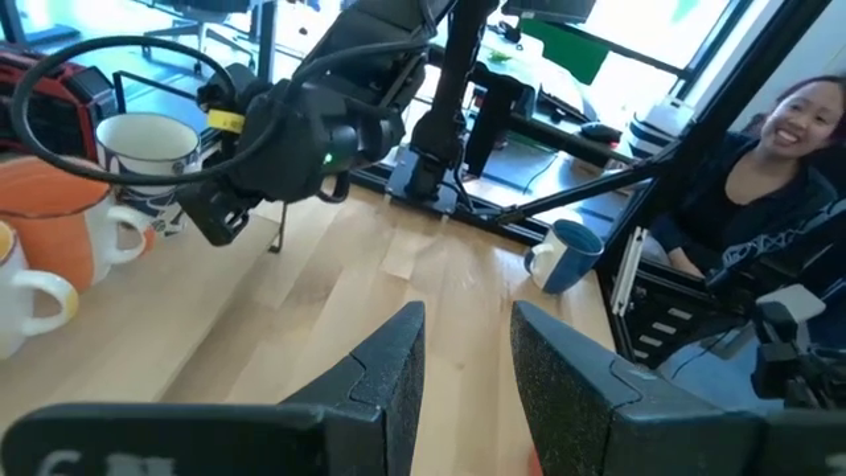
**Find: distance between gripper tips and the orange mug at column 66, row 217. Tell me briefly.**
37.2 cm, roughly.

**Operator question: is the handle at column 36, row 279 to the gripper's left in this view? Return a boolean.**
True

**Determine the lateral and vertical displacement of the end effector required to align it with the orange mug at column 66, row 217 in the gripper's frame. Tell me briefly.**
You'd move 29.5 cm to the left and 4.0 cm down.

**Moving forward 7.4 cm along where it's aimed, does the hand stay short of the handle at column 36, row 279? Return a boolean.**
True

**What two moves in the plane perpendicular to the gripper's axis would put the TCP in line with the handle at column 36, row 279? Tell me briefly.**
You'd move 29.2 cm to the left and 7.4 cm down.

